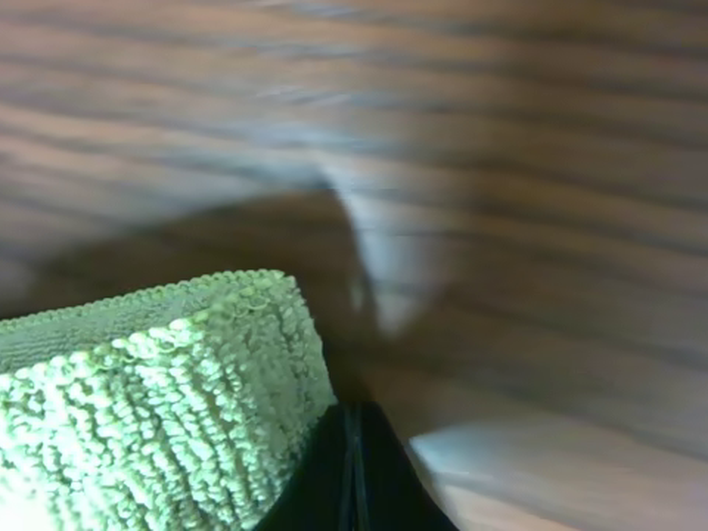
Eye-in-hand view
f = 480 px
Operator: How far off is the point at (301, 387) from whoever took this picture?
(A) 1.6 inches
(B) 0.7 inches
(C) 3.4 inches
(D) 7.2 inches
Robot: (C) 3.4 inches
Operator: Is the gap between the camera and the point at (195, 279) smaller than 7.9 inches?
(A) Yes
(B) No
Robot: (A) Yes
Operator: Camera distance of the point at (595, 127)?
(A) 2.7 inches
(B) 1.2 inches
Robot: (A) 2.7 inches
